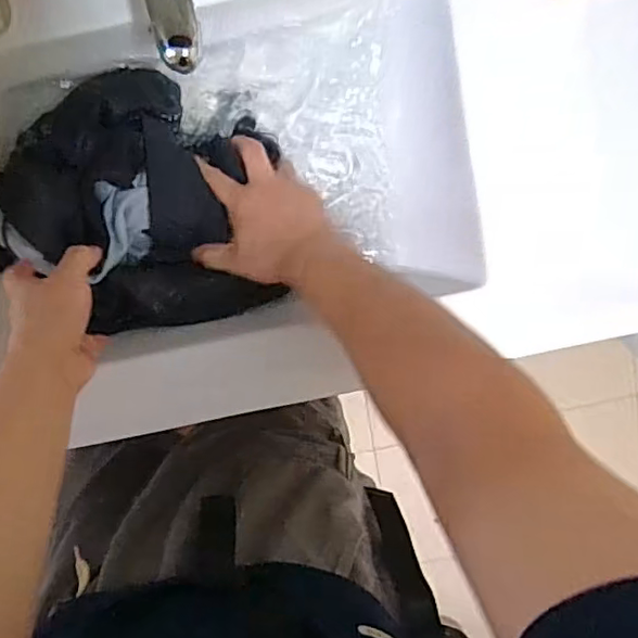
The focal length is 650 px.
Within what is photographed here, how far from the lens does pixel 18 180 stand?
578 mm

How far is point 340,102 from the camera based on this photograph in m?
0.661

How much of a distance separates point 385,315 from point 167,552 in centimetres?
27.4

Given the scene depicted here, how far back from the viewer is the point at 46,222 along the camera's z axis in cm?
57.8

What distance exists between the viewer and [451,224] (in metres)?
0.637

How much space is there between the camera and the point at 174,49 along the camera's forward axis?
1.502 ft

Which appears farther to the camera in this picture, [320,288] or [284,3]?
[284,3]

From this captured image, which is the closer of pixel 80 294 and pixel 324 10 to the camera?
pixel 80 294

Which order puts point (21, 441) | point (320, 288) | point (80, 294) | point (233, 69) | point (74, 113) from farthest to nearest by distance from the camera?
point (233, 69), point (74, 113), point (320, 288), point (80, 294), point (21, 441)

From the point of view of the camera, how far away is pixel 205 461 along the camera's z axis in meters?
0.715

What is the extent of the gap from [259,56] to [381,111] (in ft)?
0.429

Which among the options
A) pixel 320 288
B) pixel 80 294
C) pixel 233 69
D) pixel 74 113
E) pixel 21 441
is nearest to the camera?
pixel 21 441

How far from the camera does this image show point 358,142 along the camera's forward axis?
0.673 metres

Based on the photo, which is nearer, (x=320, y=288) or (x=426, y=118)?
(x=320, y=288)

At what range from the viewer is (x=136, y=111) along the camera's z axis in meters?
0.596

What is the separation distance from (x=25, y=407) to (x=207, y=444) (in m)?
0.396

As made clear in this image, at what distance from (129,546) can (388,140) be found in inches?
17.86

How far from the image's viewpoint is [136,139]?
23.34 inches

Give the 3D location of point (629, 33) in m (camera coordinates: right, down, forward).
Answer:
(0.241, -0.229, 0.578)

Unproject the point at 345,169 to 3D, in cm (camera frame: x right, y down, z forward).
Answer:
(2.1, -15.3, 68.6)

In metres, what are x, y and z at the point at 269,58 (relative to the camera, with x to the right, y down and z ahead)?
(-0.054, -0.257, 0.647)

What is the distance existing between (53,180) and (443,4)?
1.233 ft

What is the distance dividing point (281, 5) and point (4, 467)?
0.488 metres
